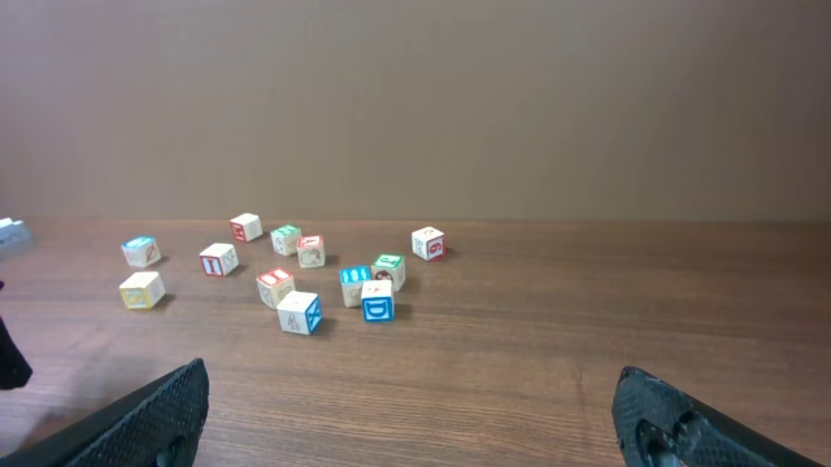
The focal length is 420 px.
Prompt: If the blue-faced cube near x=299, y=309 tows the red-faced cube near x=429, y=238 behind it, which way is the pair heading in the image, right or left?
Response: left

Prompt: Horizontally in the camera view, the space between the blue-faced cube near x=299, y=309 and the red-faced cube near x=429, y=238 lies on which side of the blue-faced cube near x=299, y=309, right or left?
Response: right

